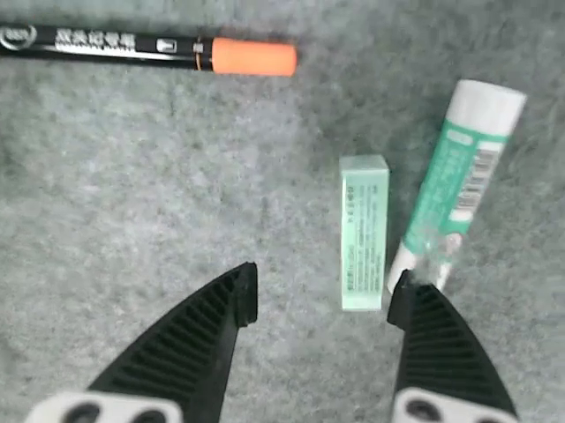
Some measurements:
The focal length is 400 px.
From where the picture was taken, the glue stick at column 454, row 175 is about 135 millimetres away.
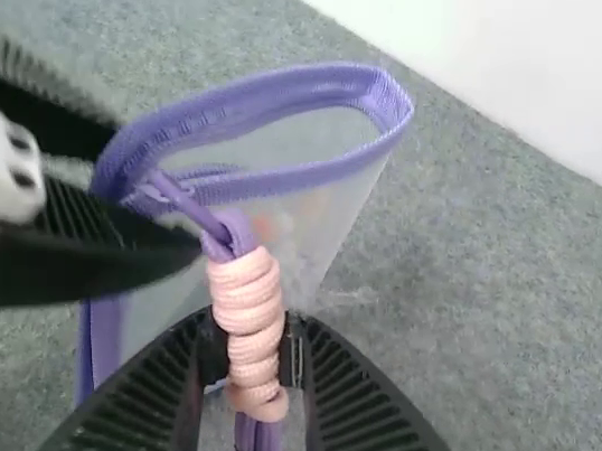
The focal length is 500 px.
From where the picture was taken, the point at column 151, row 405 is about 92 millimetres away.
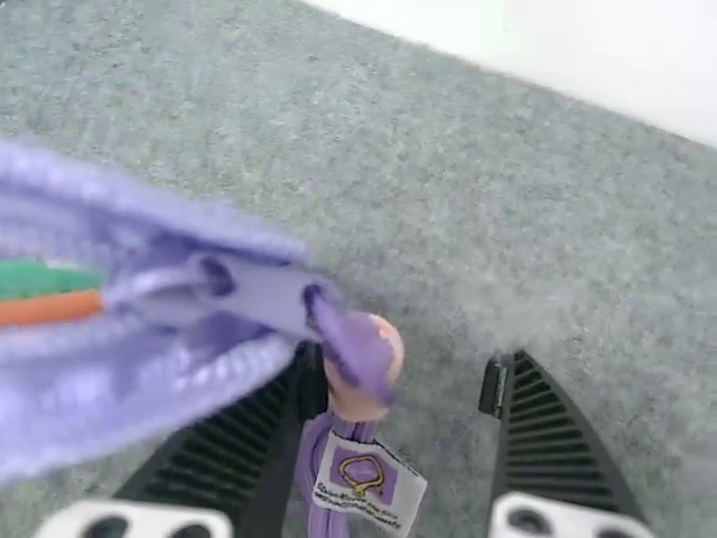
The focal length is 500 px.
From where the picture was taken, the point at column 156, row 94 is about 325 millimetres away.
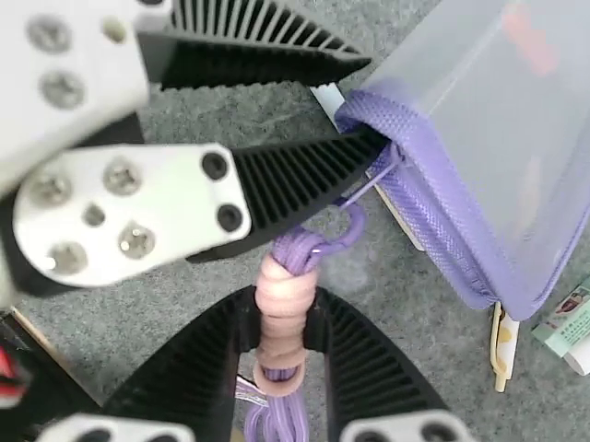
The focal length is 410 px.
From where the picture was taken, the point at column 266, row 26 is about 106 millimetres away.
